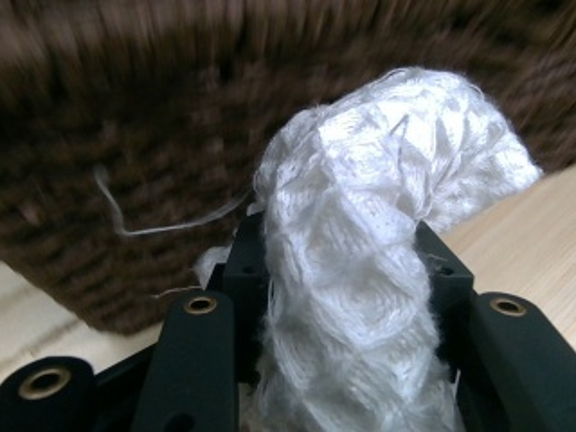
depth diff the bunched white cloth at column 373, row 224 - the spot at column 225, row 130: -1 inch
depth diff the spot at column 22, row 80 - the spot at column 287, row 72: -1 inch
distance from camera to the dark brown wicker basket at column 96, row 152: 3 inches
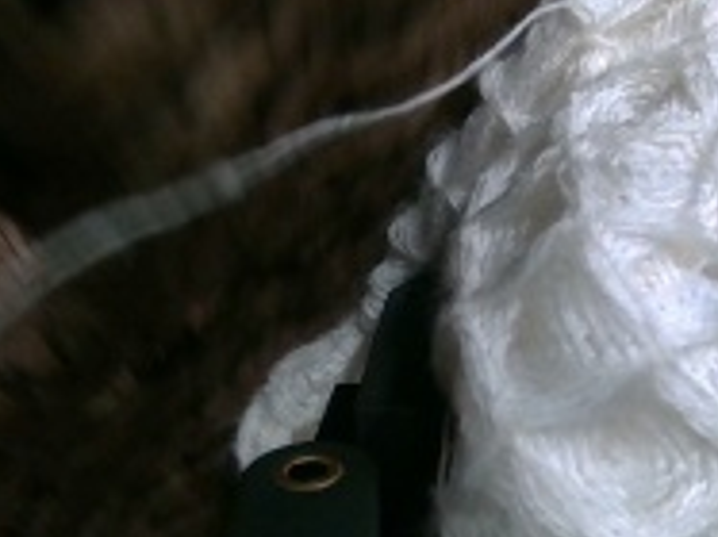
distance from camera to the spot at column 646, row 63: 3 inches
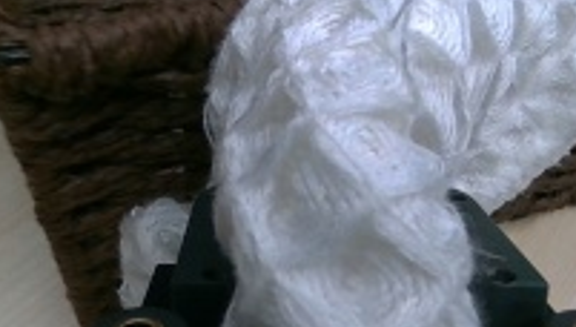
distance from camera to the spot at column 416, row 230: 3 inches
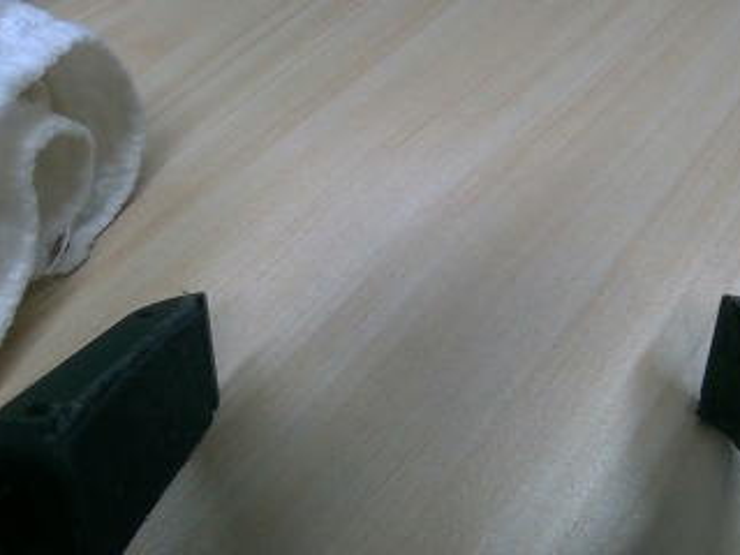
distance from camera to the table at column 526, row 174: 5 inches
